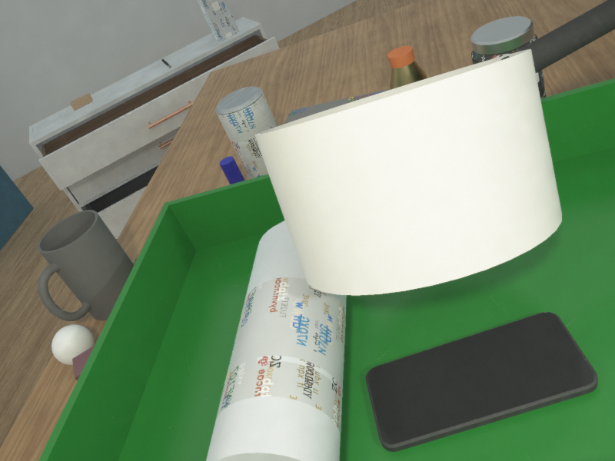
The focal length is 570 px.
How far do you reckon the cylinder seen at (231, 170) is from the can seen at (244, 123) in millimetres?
Approx. 72 mm.
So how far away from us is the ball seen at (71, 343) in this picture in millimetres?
Approx. 600 mm.
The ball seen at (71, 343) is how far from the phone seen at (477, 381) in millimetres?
Approx. 413 mm.
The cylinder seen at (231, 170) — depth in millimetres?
Approx. 767 mm.
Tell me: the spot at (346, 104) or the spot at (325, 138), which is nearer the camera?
The spot at (325, 138).
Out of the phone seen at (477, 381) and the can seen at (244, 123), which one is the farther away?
The can.
